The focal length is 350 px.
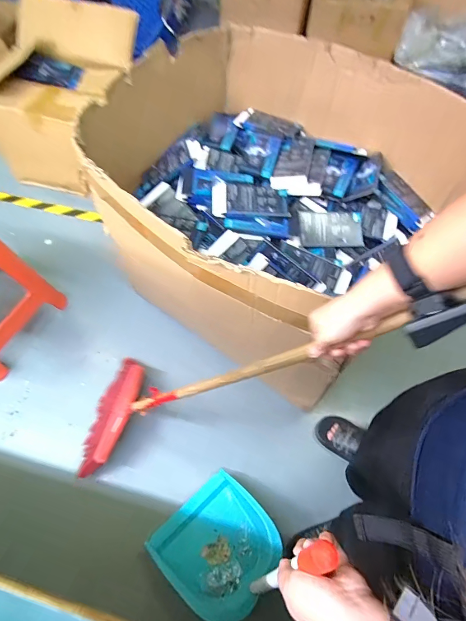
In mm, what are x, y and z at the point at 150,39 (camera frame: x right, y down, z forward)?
(-389, -1280, 1675)

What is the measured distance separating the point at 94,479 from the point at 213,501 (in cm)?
35.8

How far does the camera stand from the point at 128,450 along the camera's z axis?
108.7 centimetres

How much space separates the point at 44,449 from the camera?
1074 millimetres

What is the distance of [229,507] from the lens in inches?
36.84

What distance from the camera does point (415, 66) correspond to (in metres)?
1.70

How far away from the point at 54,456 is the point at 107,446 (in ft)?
0.64

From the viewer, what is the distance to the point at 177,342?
1.24m

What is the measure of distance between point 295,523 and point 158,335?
0.70 metres

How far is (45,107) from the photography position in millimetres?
1231

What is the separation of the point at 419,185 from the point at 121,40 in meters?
1.23

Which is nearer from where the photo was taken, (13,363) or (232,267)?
(232,267)

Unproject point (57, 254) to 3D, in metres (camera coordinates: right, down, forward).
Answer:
(-0.715, -0.229, 1.446)

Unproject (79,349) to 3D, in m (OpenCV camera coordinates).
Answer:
(-0.540, 0.139, 1.250)

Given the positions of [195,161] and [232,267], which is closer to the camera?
[232,267]

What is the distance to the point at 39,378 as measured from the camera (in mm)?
1209

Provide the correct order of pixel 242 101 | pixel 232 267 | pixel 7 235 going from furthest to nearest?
1. pixel 7 235
2. pixel 242 101
3. pixel 232 267

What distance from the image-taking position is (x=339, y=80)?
3.248ft

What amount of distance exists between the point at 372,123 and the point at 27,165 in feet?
4.45

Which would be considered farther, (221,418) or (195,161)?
(221,418)

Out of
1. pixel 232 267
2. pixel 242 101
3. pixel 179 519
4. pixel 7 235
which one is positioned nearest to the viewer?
pixel 232 267

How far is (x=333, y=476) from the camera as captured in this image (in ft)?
3.46

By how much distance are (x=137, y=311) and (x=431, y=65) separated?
1784mm
